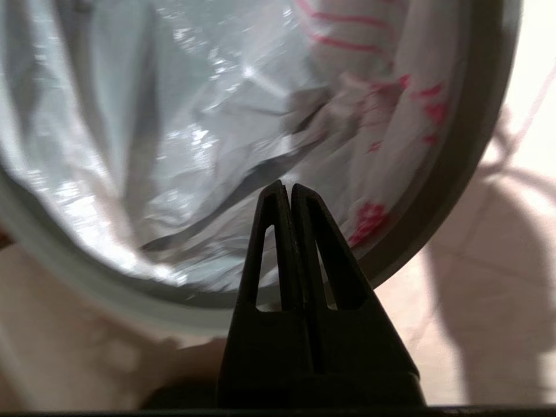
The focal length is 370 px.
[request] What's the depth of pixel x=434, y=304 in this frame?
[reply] 44.2 centimeters
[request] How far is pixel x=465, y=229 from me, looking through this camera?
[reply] 40.1 centimeters
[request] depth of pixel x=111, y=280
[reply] 20.4 centimeters
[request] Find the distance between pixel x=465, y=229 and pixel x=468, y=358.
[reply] 17.0 centimeters
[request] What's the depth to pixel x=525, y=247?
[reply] 38.8 centimeters
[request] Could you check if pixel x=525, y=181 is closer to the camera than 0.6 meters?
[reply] yes
